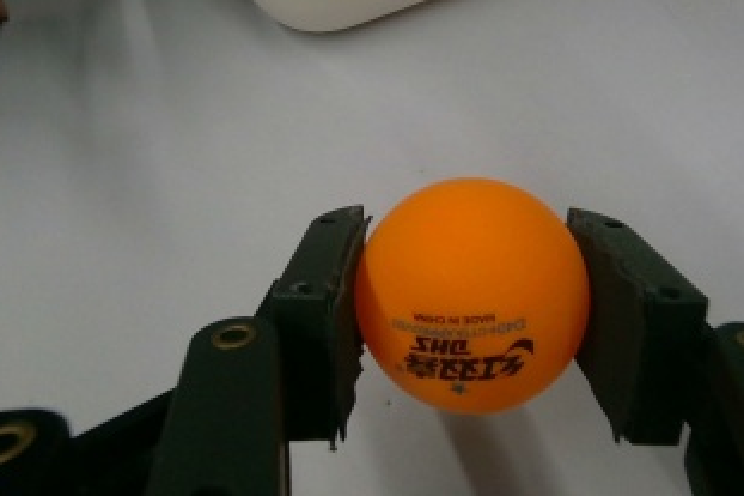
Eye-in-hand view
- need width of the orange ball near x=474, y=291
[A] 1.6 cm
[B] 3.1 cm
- B
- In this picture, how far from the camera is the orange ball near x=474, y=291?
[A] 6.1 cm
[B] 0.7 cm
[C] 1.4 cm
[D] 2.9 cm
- A
